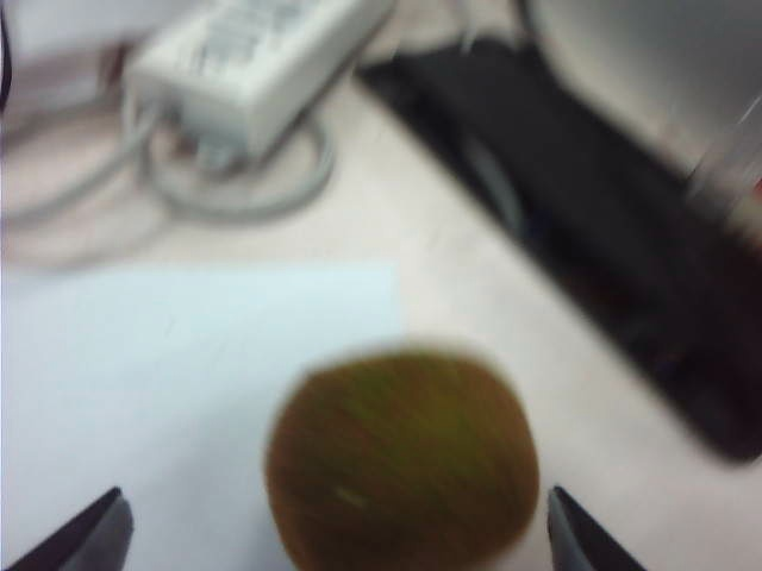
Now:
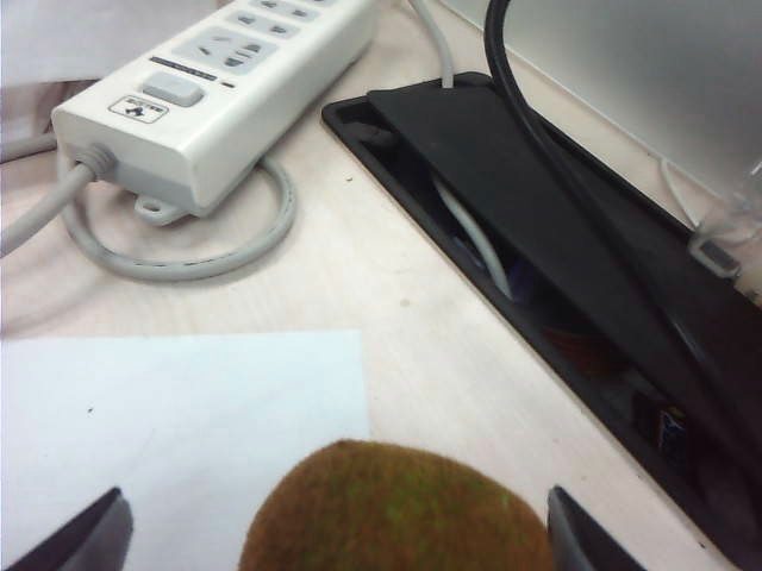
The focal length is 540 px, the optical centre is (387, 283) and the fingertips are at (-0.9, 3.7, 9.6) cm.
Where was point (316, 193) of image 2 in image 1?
[351, 145]
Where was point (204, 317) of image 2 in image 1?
[258, 252]
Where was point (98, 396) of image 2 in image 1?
[175, 315]
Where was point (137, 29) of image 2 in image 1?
out of view
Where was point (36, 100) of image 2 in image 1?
[98, 64]
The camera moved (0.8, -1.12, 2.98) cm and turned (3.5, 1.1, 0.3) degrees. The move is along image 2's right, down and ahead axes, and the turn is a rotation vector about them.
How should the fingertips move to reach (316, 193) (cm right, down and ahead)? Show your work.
Match in image 1: (351, 145)
Lens distortion: small
Corrected for the turn = (351, 145) rotated by (-3.5, -1.1, -0.3) degrees = (340, 180)
Disparity in x = 340 − 316 = 24 px
Pixels from centre = 340 − 387 = -47 px
Depth = (focal length × move right − pixels from centre × move ahead) ÷ disparity = (540 × 0.8 − (-47) × 2.98) ÷ 24 = (432 − (-140.06)) ÷ 24 = 572.06 ÷ 24 = 23.8 cm
Right of the camera = (x − centre x) × depth ÷ focal length = (316 − 387) × 23.8 ÷ 540 = -3.1 cm
Down from the camera = (y − centre y) × depth ÷ focal length = (193 − 283) × 23.8 ÷ 540 = -4.0 cm
Offset = (right, down, depth) − fingertips = (-3.1, -4.0, 23.8) − (-0.9, 3.7, 9.6) = (-2.2, -7.7, 14.2) cm
Would closing now pinch that exact spot? no
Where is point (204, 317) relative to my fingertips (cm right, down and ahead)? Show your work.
Match in image 1: (258, 252)
Lens distortion: small
Corrected for the turn = (258, 252) rotated by (-3.5, -1.1, -0.3) degrees = (247, 286)
Disparity in x = 247 − 204 = 43 px
Pixels from centre = 247 − 387 = -140 px
Depth = (focal length × move right − pixels from centre × move ahead) ÷ disparity = (540 × 0.8 − (-140) × 2.98) ÷ 43 = (432 − (-417.2)) ÷ 43 = 849.2 ÷ 43 = 19.7 cm
Right of the camera = (x − centre x) × depth ÷ focal length = (204 − 387) × 19.7 ÷ 540 = -6.7 cm
Down from the camera = (y − centre y) × depth ÷ focal length = (317 − 283) × 19.7 ÷ 540 = 1.2 cm
Offset = (right, down, depth) − fingertips = (-6.7, 1.2, 19.7) − (-0.9, 3.7, 9.6) = (-5.8, -2.5, 10.1) cm
Would closing now pinch that exact spot? no
